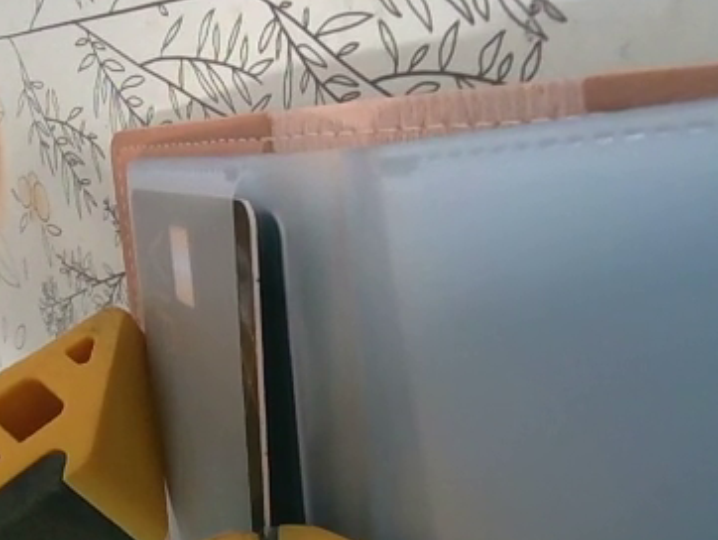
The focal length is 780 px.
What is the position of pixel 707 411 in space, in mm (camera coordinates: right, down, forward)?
(27, 11, 65)

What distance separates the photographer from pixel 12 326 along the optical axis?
215 millimetres

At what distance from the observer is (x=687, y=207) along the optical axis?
0.065 m

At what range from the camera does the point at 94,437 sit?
0.113 metres

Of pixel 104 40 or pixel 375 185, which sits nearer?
pixel 375 185

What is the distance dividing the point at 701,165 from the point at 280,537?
5.6 centimetres

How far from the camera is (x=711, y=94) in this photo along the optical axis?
67 millimetres

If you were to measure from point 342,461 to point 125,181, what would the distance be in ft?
0.233

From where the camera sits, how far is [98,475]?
0.112 meters

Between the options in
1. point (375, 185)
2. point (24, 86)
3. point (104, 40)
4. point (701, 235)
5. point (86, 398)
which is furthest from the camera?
point (24, 86)

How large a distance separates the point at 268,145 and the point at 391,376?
3.8 cm

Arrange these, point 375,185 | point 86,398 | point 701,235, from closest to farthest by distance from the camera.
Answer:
1. point 701,235
2. point 375,185
3. point 86,398

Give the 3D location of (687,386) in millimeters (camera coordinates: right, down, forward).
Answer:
(26, 9, 66)

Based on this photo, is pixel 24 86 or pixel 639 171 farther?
pixel 24 86

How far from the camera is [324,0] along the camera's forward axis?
99mm

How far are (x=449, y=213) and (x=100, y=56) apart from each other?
9.4cm

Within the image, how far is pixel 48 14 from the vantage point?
0.160m

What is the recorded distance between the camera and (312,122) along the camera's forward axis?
103 mm

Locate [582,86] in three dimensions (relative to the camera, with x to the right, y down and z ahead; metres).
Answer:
(0.021, -0.017, 0.076)

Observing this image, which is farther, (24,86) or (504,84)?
(24,86)

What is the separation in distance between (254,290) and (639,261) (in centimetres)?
4.7

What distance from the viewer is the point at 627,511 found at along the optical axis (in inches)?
2.81
